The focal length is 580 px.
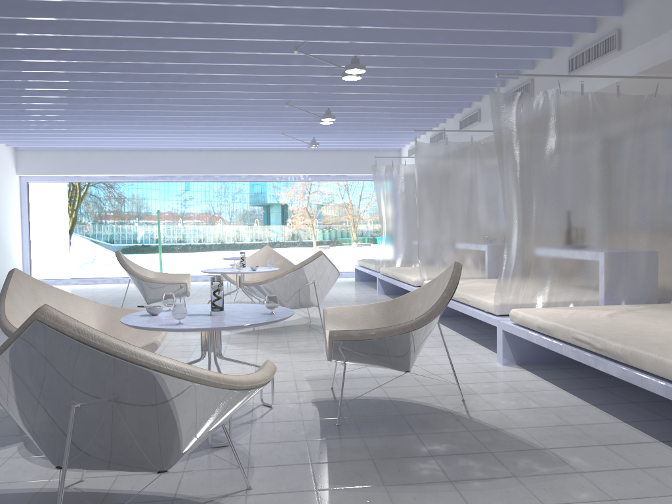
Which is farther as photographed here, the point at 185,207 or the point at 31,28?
the point at 185,207

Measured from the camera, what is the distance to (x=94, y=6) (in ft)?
13.5

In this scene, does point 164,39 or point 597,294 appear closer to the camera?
point 597,294

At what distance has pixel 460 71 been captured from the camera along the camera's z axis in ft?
19.3

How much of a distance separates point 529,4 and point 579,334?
2.47m

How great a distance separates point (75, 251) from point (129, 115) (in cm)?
577

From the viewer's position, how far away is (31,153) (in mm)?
10402

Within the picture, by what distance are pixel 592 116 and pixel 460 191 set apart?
2.27 metres

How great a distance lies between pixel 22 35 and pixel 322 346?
3503 mm

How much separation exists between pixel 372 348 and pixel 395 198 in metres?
5.82

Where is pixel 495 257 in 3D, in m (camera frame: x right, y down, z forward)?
(1.71, 0.06, 6.26)

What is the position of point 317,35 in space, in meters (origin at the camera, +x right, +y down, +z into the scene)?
(-0.14, -1.74, 4.66)

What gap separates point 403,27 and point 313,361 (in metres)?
2.58

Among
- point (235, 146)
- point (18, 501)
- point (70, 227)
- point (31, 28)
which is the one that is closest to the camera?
point (18, 501)

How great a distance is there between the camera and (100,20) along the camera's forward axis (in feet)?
13.6

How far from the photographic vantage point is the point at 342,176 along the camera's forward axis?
11.2 metres

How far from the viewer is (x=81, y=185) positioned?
12220 mm

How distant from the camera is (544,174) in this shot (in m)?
4.00

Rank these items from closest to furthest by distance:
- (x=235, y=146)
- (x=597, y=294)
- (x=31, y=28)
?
(x=597, y=294)
(x=31, y=28)
(x=235, y=146)

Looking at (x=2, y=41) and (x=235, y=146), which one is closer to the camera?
(x=2, y=41)

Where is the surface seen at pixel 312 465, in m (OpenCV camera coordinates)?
(-0.10, 0.85, 2.32)

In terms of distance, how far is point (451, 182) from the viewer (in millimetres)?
6208

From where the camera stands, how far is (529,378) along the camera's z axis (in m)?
3.59
